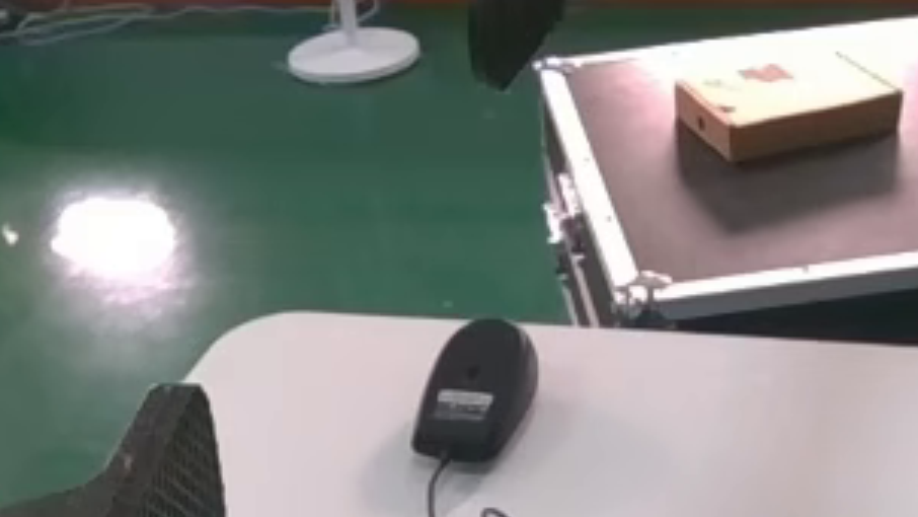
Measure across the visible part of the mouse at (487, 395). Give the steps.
Physical size ~ 6.0 cm
Endpoints: (432, 377), (527, 409)
Size in the image = sqrt((527 - 432)**2 + (409 - 377)**2) = 100 px
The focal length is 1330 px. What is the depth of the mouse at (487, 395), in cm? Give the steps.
Depth = focal length * physical size / size in the image = 1330 * 6.0 / 100 = 79.8 cm
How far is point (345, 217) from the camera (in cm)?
276.9
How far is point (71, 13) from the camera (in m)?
3.81
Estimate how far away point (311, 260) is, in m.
2.63
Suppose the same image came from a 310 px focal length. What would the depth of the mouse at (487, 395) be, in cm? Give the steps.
Depth = focal length * physical size / size in the image = 310 * 6.0 / 100 = 18.6 cm
